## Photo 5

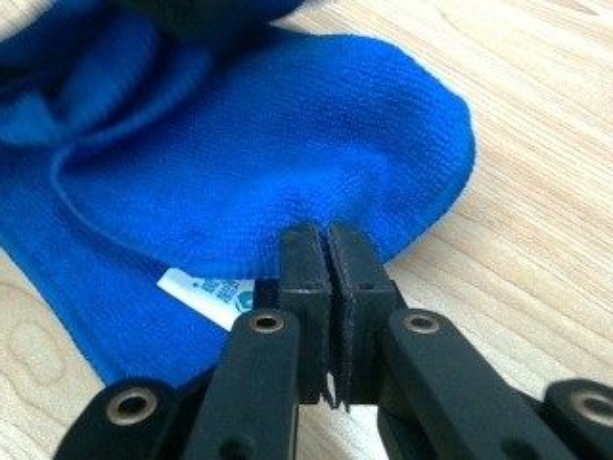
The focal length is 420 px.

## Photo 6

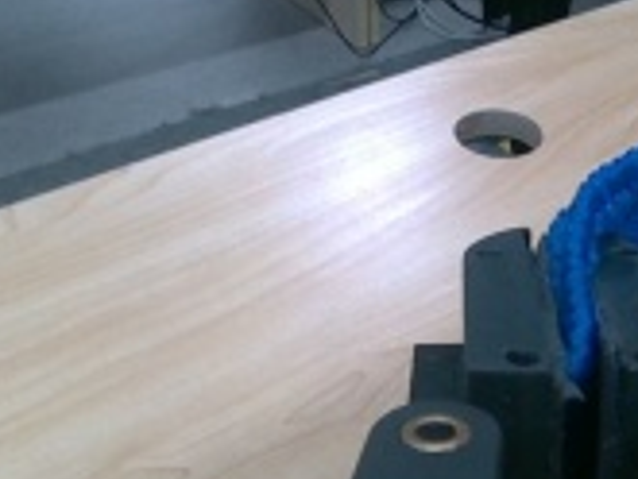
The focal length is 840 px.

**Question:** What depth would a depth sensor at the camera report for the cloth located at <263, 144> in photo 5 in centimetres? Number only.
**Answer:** 13.6

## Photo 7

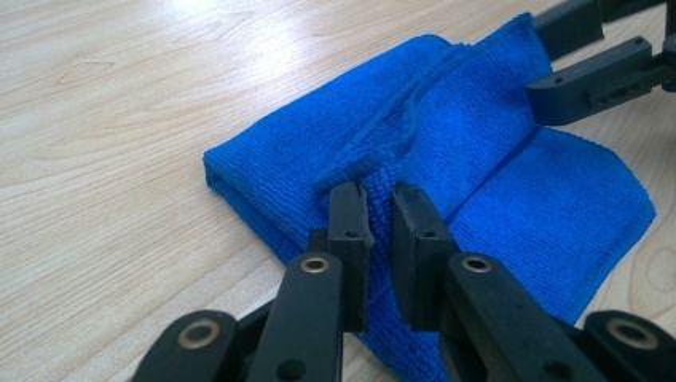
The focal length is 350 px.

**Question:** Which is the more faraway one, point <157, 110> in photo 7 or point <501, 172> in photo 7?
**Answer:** point <157, 110> in photo 7

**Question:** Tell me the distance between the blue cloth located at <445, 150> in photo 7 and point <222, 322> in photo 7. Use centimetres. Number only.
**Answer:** 10.2

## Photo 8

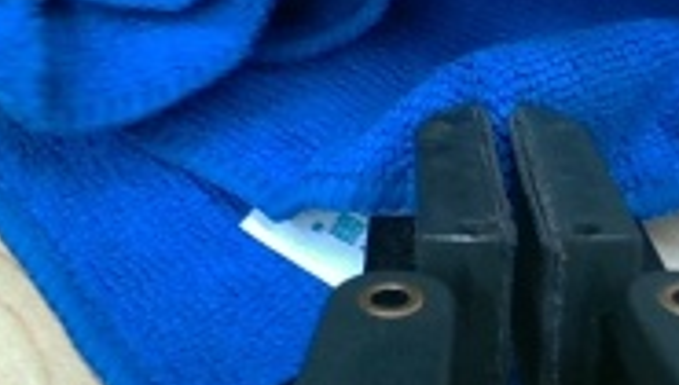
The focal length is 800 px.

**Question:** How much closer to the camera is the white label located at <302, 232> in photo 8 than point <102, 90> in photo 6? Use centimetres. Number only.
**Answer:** 156.7

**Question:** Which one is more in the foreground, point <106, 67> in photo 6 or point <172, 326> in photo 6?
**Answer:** point <172, 326> in photo 6

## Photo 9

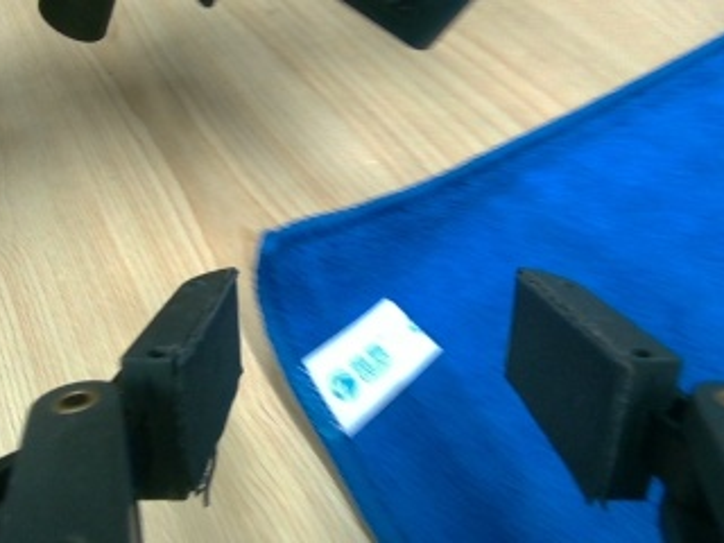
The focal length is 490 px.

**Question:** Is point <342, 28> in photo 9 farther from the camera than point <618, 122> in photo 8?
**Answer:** yes

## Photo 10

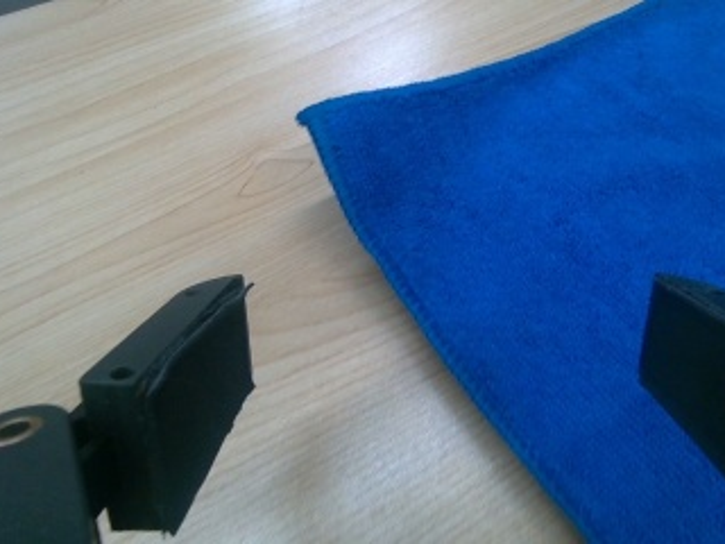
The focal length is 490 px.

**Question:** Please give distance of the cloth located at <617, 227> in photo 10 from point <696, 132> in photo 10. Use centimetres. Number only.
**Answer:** 6.3

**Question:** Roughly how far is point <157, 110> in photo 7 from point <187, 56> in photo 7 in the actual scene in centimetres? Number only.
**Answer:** 4.9

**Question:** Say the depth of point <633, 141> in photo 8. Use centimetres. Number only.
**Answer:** 10.6

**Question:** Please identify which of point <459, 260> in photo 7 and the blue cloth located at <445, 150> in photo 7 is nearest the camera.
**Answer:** point <459, 260> in photo 7

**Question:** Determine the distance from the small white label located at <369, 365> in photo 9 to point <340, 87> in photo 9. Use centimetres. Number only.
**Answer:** 12.4

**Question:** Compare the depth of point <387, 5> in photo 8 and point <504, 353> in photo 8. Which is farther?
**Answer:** point <387, 5> in photo 8

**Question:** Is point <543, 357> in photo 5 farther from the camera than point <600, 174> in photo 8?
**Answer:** yes

